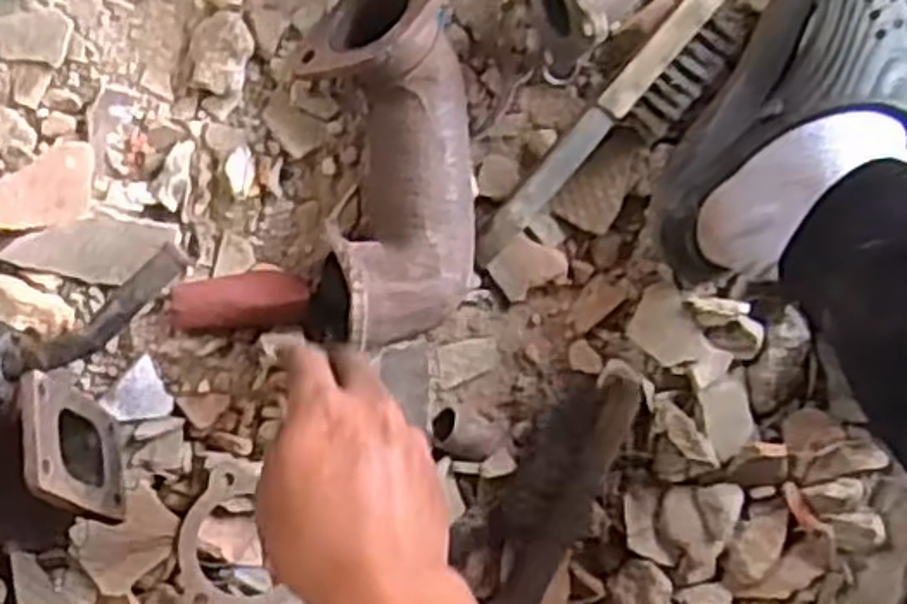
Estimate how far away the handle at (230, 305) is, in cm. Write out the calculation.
Edge pixels: (169, 304), (310, 296)
True size ~ 8.8 cm
Apparent size = sqrt((310 - 169)**2 + (304 - 296)**2) = 141 px
Focal length ~ 1030 px
Distance from the camera = focal length * true size / apparent size = 1030 * 8.8 / 141 = 64.3 cm
